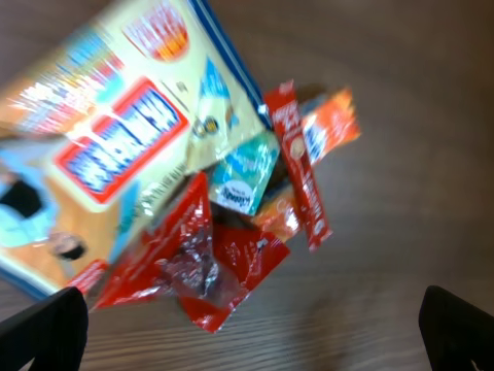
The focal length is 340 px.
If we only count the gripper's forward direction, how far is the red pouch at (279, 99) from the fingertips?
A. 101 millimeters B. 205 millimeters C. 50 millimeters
B. 205 millimeters
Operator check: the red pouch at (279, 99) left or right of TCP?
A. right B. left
A. right
